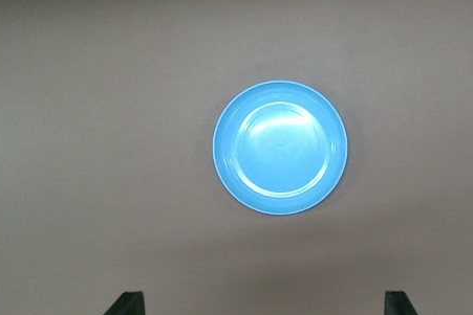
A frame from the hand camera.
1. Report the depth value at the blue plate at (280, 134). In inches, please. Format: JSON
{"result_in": 23.9}
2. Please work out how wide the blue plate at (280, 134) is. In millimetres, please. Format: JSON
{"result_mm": 195}
